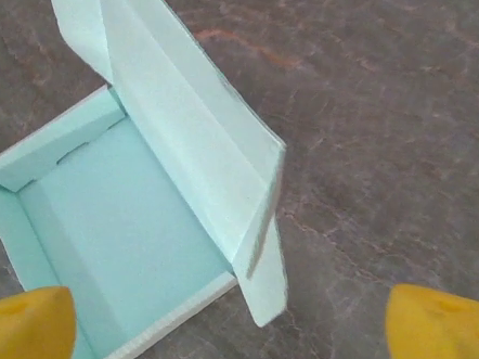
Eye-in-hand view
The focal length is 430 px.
Q: how far are the fingertips from the box seen at <127, 236> in inches? Roughly is fine. Don't use digits. Eight inches
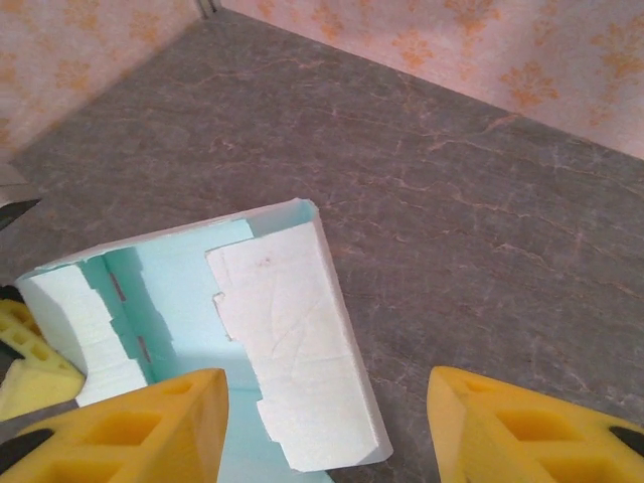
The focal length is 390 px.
Q: how far are the fingertips from the box seen at <287, 333> in inches? Roughly is fine. Don't use digits. Two inches
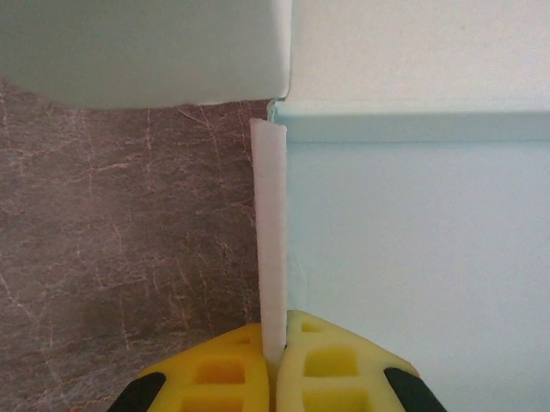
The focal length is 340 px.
Q: how far are the fingertips from the paper box seen at <412, 258> in inches? Roughly is fine. Don't use digits. Two inches
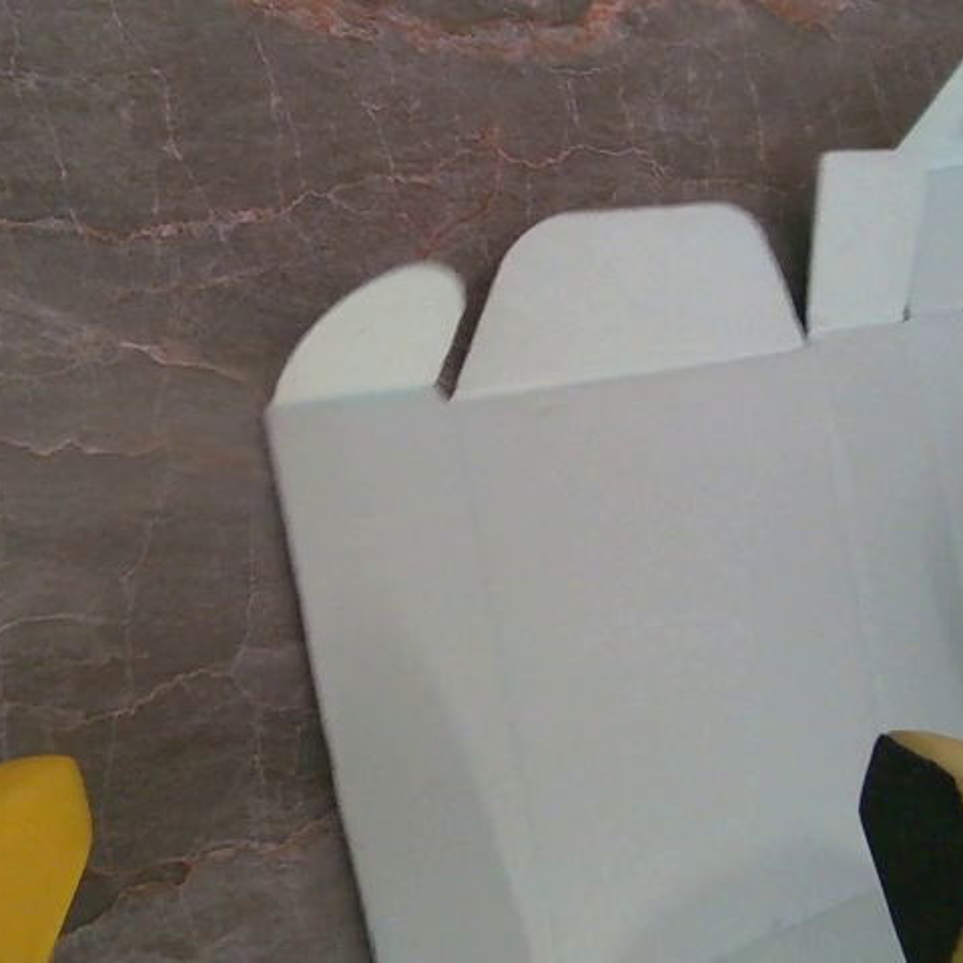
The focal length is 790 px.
Q: how far are the fingertips from the paper box seen at <673, 645> in inches? Roughly is fine. Don't use digits. Four inches
